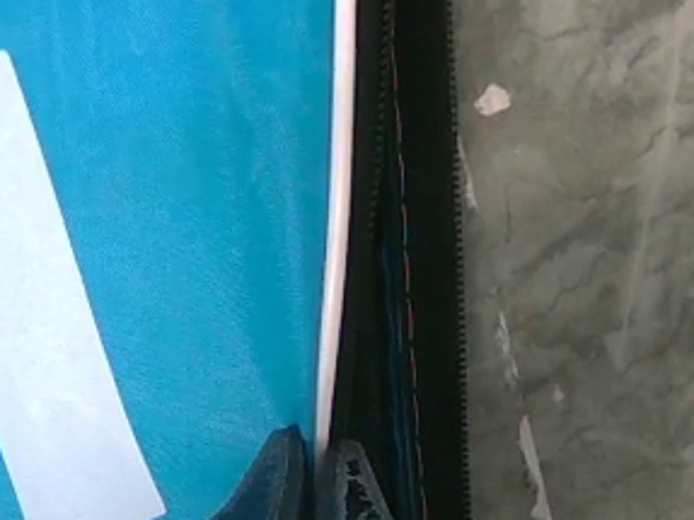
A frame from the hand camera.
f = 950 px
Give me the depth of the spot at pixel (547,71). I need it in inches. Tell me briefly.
7.6 in, roughly.

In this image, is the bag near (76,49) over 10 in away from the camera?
no

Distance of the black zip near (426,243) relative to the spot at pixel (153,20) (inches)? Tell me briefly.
About 2.5 in, straight-line.

